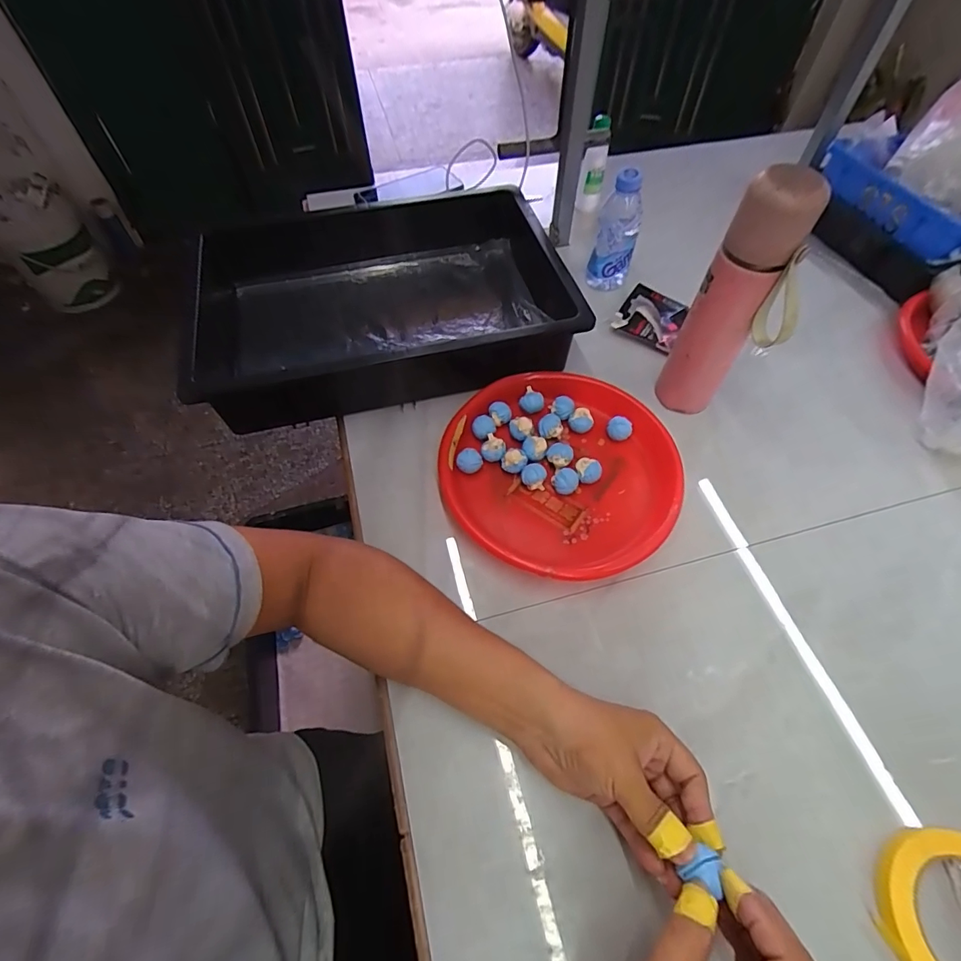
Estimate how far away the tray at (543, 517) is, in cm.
52.4
